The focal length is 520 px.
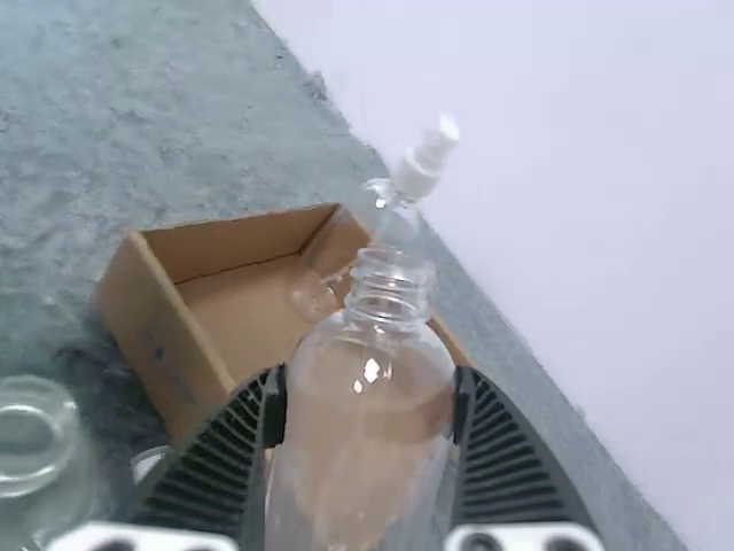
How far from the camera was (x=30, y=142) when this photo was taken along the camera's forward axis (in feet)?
0.874

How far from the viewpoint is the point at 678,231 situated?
1.219 ft

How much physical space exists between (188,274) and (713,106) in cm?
35.4

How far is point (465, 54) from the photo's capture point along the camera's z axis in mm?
432

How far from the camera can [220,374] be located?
0.197m

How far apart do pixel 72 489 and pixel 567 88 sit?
15.54 inches

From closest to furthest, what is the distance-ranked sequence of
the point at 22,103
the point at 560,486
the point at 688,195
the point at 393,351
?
the point at 560,486 < the point at 393,351 < the point at 22,103 < the point at 688,195

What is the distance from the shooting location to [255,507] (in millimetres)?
88

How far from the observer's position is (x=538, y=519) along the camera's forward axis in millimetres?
79

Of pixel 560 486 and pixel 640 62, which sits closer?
pixel 560 486

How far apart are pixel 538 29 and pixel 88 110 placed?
32.1 cm

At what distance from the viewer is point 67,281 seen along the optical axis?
233 mm

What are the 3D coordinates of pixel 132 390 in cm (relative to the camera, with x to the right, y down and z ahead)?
(-10.5, 4.9, 22.1)

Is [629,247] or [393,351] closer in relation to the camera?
[393,351]

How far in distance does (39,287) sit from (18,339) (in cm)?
2.7

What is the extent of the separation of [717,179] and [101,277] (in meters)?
0.384

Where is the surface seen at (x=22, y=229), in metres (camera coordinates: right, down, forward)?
(-0.161, -0.022, 0.235)

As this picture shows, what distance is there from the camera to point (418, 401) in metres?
0.119

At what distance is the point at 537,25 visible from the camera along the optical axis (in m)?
0.398

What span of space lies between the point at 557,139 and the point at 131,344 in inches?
13.20

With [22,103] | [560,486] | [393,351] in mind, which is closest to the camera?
[560,486]

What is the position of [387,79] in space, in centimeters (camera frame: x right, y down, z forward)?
(0.8, -18.1, 47.7)

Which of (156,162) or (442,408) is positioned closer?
(442,408)
